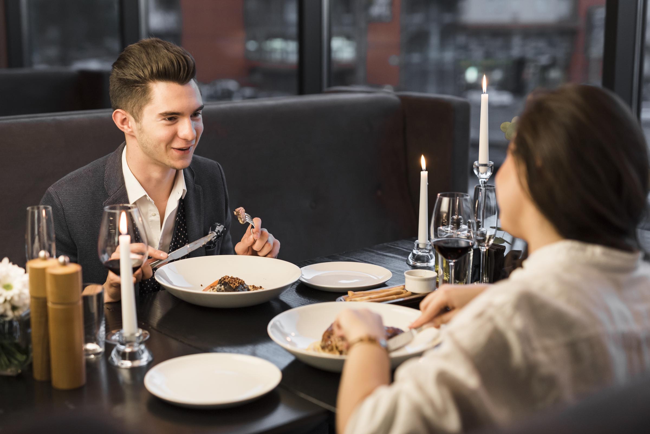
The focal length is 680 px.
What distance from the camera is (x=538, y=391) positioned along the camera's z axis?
791 mm

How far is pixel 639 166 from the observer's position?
0.87 metres

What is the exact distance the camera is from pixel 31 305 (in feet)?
3.59

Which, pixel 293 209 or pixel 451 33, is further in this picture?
pixel 451 33

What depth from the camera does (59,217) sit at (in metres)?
1.79

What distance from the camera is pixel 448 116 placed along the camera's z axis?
3082 mm

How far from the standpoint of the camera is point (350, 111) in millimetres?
3109

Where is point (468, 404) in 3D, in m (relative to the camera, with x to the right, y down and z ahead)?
(0.16, 0.22, 0.78)

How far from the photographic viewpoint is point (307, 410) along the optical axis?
102cm

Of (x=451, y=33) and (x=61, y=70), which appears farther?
(x=61, y=70)

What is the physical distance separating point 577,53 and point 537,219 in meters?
2.58

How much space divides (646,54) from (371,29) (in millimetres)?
1830

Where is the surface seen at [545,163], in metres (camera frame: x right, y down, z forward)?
(0.28, -0.07, 0.86)

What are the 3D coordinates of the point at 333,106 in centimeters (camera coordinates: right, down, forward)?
(4, -50, 305)

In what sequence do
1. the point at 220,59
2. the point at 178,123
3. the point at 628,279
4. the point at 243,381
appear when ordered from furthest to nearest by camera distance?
1. the point at 220,59
2. the point at 178,123
3. the point at 243,381
4. the point at 628,279

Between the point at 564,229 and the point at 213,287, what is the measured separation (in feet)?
2.76

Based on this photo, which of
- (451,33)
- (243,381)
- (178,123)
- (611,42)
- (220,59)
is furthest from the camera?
(220,59)

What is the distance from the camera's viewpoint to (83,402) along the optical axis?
1045 mm

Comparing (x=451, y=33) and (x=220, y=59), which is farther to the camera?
(x=220, y=59)

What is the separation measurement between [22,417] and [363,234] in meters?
2.34

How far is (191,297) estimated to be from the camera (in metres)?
1.45

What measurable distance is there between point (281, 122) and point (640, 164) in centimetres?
211

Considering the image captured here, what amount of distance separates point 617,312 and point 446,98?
2.36 m
